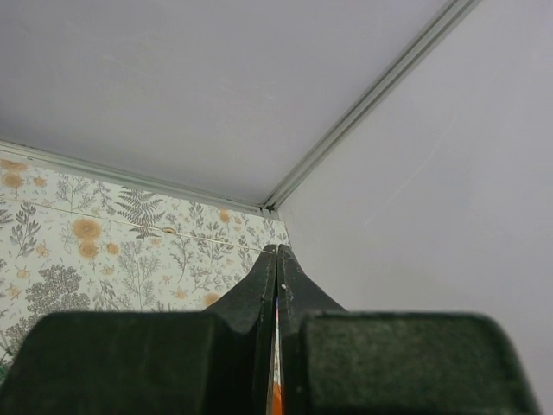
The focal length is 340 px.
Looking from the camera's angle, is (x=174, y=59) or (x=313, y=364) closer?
(x=313, y=364)

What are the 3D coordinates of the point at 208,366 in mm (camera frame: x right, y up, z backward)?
(-7, -14, -31)

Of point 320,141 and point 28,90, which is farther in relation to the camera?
point 320,141

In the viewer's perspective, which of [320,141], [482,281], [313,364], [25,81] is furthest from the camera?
[320,141]

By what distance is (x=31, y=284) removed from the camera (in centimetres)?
49.6

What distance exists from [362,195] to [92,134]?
1.863 feet

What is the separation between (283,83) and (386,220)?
0.338m

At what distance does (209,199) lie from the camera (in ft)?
2.758

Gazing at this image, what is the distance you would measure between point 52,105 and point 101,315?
0.728m

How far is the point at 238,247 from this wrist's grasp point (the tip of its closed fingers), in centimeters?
63.8

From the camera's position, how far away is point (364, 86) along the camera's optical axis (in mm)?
720

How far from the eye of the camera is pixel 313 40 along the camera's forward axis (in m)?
0.614

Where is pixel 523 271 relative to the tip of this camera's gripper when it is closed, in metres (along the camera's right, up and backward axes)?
(0.337, -0.063, -0.312)

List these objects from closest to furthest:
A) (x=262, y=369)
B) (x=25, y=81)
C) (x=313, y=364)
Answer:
(x=313, y=364), (x=262, y=369), (x=25, y=81)

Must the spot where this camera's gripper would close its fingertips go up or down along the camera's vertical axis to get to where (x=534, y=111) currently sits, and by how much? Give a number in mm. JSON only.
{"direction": "up", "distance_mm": 163}

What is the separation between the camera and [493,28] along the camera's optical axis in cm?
55.4

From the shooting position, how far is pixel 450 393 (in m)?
0.029

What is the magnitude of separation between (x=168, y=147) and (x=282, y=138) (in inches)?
10.20

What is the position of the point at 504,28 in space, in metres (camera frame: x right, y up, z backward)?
(0.363, 0.294, -0.541)

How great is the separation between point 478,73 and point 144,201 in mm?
663

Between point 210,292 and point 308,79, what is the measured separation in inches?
18.39

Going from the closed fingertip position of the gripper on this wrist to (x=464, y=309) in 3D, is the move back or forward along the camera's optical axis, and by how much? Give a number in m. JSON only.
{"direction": "forward", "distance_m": 0.364}

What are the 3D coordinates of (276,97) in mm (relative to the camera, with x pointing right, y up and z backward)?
(-6, 235, -698)

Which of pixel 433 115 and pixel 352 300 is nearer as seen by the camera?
pixel 433 115

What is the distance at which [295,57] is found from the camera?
0.635 m

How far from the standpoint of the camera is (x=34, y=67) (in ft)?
1.808

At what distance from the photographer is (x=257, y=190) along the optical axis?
92.0cm
